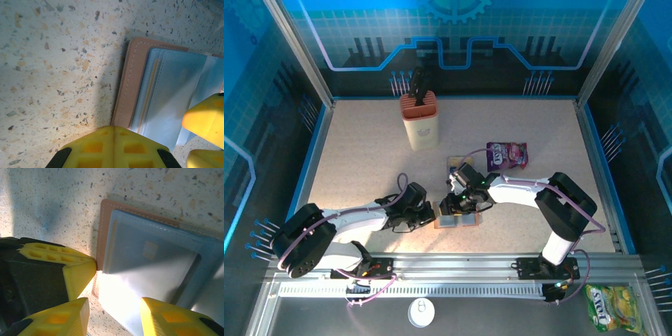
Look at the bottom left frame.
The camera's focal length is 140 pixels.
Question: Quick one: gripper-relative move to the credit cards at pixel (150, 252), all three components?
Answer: 2.4 cm to the right, 3.3 cm up, 1.3 cm forward

